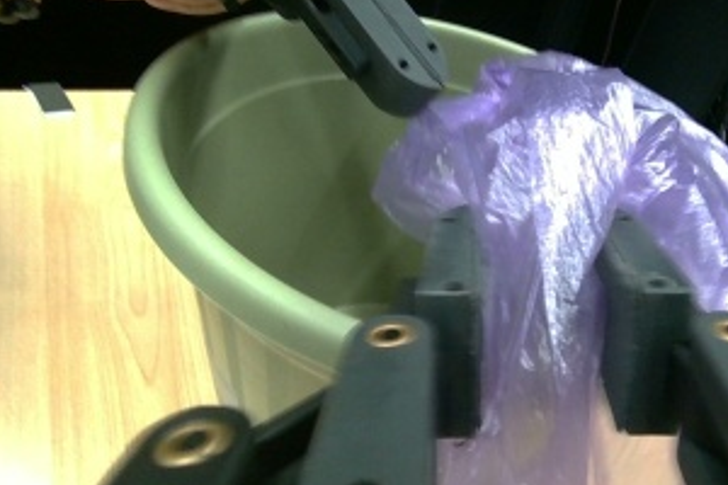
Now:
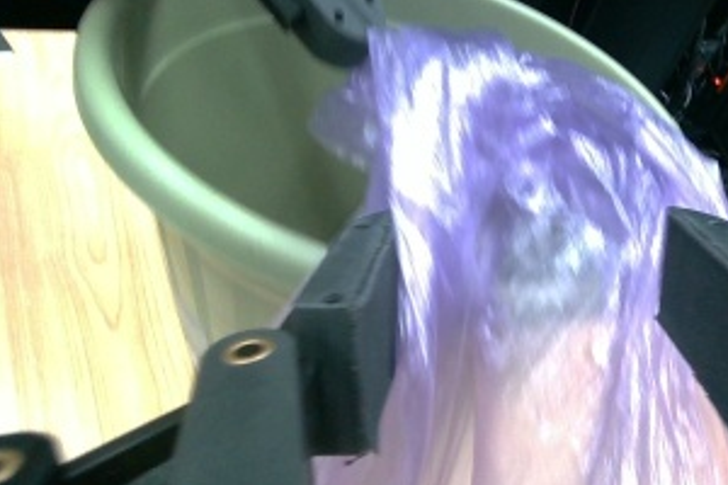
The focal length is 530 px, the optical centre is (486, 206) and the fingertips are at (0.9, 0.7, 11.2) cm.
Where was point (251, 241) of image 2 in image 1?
[283, 313]
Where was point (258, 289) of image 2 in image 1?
[292, 360]
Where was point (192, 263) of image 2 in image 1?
[226, 331]
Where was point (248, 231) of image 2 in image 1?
[281, 303]
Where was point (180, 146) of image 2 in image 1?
[220, 207]
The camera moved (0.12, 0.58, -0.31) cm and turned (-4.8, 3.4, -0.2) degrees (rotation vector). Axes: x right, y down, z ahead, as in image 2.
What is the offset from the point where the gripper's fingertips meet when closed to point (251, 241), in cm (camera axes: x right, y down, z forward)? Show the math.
Same point in image 1: (283, 313)
Lens distortion: small
Without the rotation = (283, 313) rotated by (4.8, -3.4, 0.2) degrees = (249, 269)
Shift in y = 269 - 241 = 28 px
Pixels from centre = 269 - 206 = 63 px
Depth = (focal length × move down - pixels from centre × move ahead) / shift = (530 × 0.58 - 63 × (-0.31)) / 28 = (307.4 - (-19.53)) / 28 = 326.93 / 28 = 11.7 cm
Right of the camera = (x - centre x) × depth / focal length = (251 - 486) × 11.7 / 530 = -5.2 cm
Down from the camera = (y - centre y) × depth / focal length = (241 - 206) × 11.7 / 530 = 0.8 cm
Offset = (right, down, depth) - fingertips = (-5.2, 0.8, 11.7) - (0.9, 0.7, 11.2) = (-6.1, 0.1, 0.5) cm
Between the fingers? no
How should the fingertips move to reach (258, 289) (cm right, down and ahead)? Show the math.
Same point in image 1: (292, 360)
Lens distortion: small
Without the rotation = (292, 360) rotated by (4.8, -3.4, 0.2) degrees = (259, 315)
Shift in y = 315 - 289 = 26 px
Pixels from centre = 315 - 206 = 109 px
Depth = (focal length × move down - pixels from centre × move ahead) / shift = (530 × 0.58 - 109 × (-0.31)) / 26 = (307.4 - (-33.79)) / 26 = 341.19 / 26 = 13.1 cm
Right of the camera = (x - centre x) × depth / focal length = (258 - 486) × 13.1 / 530 = -5.6 cm
Down from the camera = (y - centre y) × depth / focal length = (289 - 206) × 13.1 / 530 = 2.1 cm
Offset = (right, down, depth) - fingertips = (-5.6, 2.1, 13.1) - (0.9, 0.7, 11.2) = (-6.5, 1.4, 1.9) cm
Between the fingers? no
